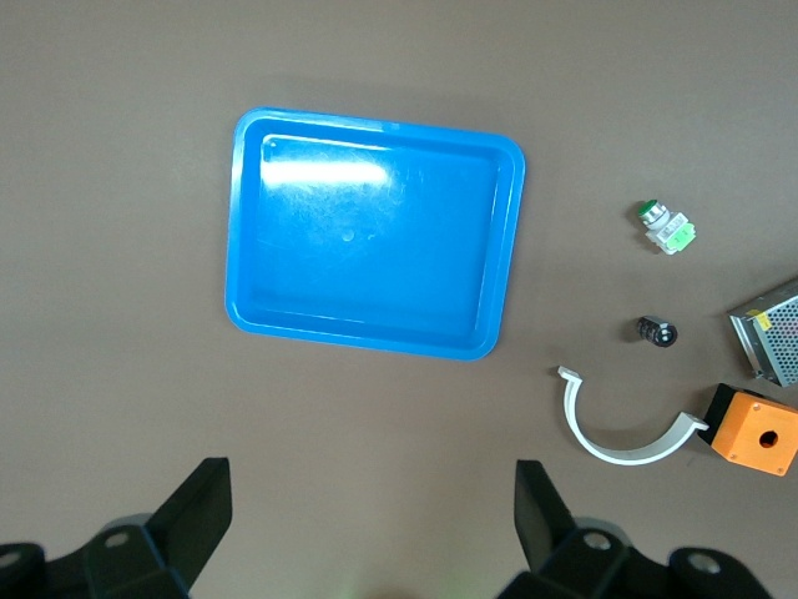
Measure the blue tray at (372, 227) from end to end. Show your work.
Physical size ≈ 33.2 cm
Opposite edges: (229, 216), (510, 251)
Size in pixels = √((510 - 229)² + (251 - 216)²) = 283 px
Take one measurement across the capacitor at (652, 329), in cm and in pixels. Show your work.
Physical size ≈ 4.6 cm
Opposite edges: (639, 322), (674, 340)
Size in pixels = √((674 - 639)² + (340 - 322)²) = 39 px
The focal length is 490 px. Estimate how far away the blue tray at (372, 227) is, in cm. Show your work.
Depth = focal length · physical size / size in pixels = 490 · 33.2 / 283 = 57.5 cm
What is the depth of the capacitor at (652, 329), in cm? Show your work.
Depth = focal length · physical size / size in pixels = 490 · 4.6 / 39 = 57.8 cm
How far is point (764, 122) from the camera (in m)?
0.55
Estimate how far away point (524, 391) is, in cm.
62.1
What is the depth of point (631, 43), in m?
0.54
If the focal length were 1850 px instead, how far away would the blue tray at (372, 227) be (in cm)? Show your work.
Depth = focal length · physical size / size in pixels = 1850 · 33.2 / 283 = 217.0 cm
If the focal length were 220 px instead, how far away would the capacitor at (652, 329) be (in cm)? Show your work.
Depth = focal length · physical size / size in pixels = 220 · 4.6 / 39 = 25.9 cm
